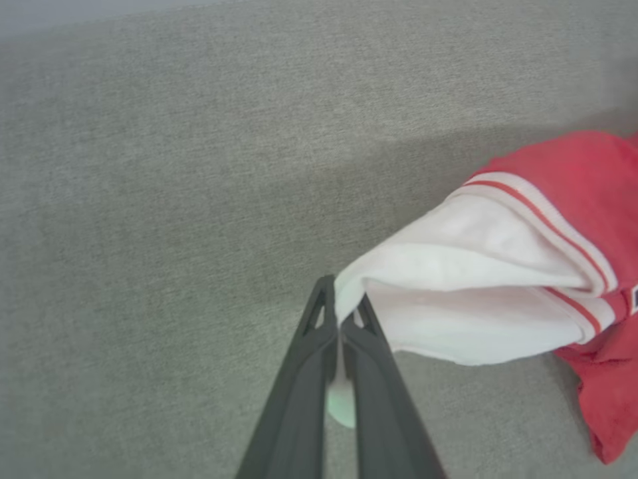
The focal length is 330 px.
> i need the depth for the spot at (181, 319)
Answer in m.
0.180 m.
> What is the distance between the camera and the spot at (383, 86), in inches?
8.5 in.
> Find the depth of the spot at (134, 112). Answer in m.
0.197 m.
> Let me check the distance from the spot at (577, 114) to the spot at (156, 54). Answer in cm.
30.4 cm.
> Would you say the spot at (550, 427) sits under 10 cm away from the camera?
No.
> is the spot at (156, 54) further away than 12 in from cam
No.
